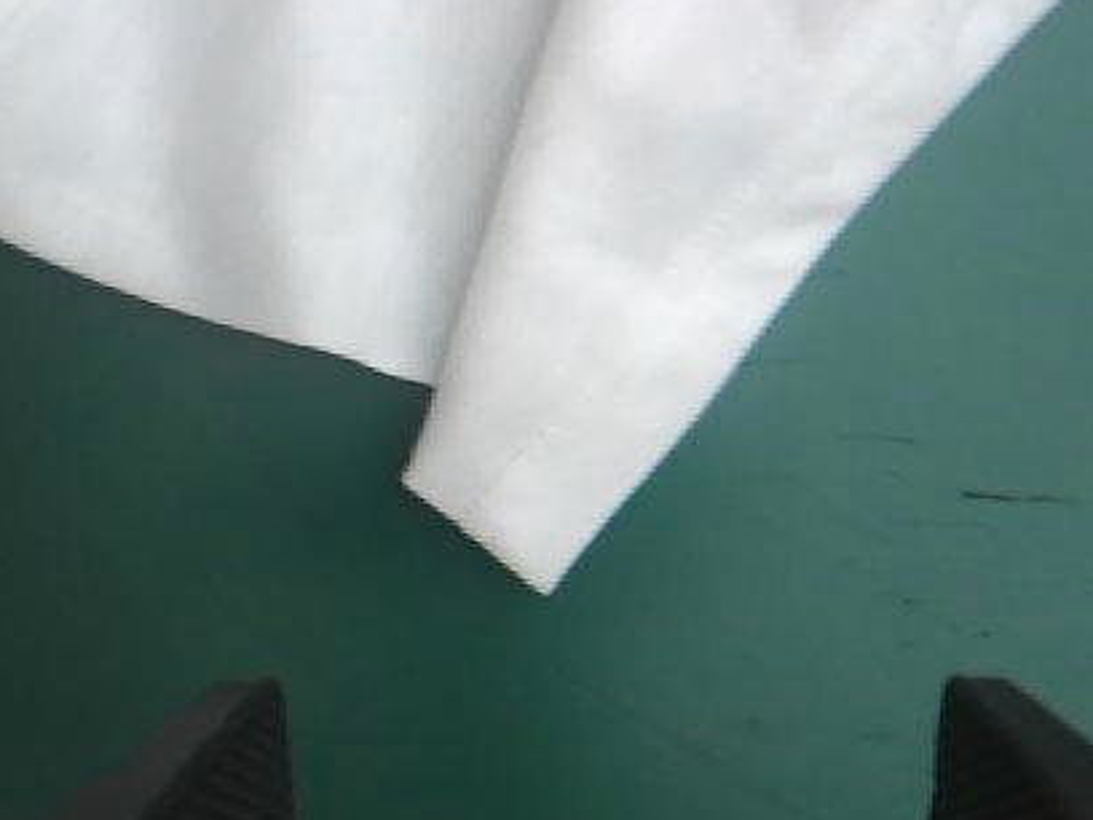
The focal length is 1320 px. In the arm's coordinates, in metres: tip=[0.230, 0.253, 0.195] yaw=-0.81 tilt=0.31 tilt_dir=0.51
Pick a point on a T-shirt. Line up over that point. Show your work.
T-shirt: pixel (537, 502)
Where the gripper would land: (548, 575)
Gap right in the picture ≈ -0.002 m
Gap up in the picture ≈ 0.013 m
Picture right, in the arm's axes = (cos(yaw), sin(yaw)) = (cos(-0.81), sin(-0.81)) = (0.689, -0.724)
Picture up, in the arm's axes = (-sin(yaw), cos(yaw)) = (0.724, 0.689)
Move = gap right × picture right + gap up × picture up = -0.002 × (0.689, -0.724) + 0.013 × (0.724, 0.689) = (0.008, 0.010) m
New position = tip + move = (0.230, 0.253) + (0.008, 0.010) = (0.238, 0.263) m
Distance to move = √(0.008² + 0.010²) = 0.013 m
Already lined up (within 0.02 m)? 0.013 < 0.02, so yes
